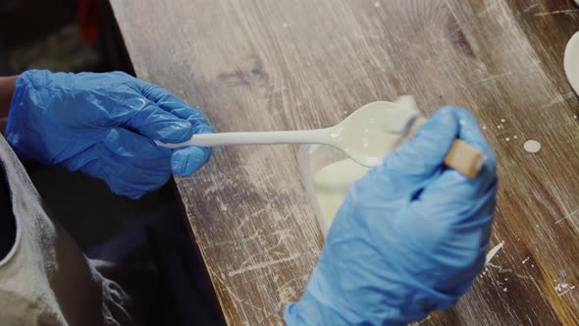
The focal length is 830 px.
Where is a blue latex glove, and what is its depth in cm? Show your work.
Position in the image: (104, 128)
Edges: (12, 108), (208, 151)
Span in pixels = sqrt((208 - 12)**2 + (151 - 108)**2) = 201 px
Actual span ~ 14.3 cm
Depth = focal length * actual span / span in pixels = 830 * 14.3 / 201 = 59.0 cm
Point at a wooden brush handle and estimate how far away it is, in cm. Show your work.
Position in the image: (458, 154)
Edges: (413, 125), (480, 169)
Span in pixels = sqrt((480 - 413)**2 + (169 - 125)**2) = 80 px
Actual span ~ 4.4 cm
Depth = focal length * actual span / span in pixels = 830 * 4.4 / 80 = 45.7 cm
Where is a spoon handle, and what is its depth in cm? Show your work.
Position in the image: (255, 138)
Edges: (155, 142), (330, 136)
Span in pixels = sqrt((330 - 155)**2 + (142 - 136)**2) = 175 px
Actual span ~ 11.8 cm
Depth = focal length * actual span / span in pixels = 830 * 11.8 / 175 = 56.0 cm
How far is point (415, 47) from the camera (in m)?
0.647
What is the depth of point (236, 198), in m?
0.595
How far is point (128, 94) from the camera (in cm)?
58.4
